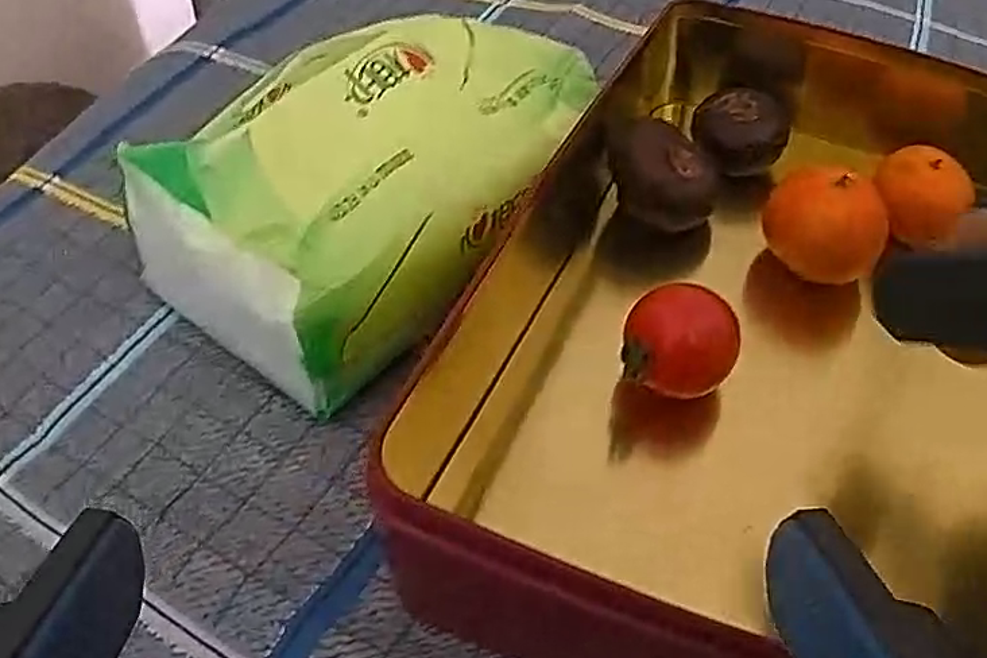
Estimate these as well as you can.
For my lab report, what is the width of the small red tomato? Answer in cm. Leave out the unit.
3.1

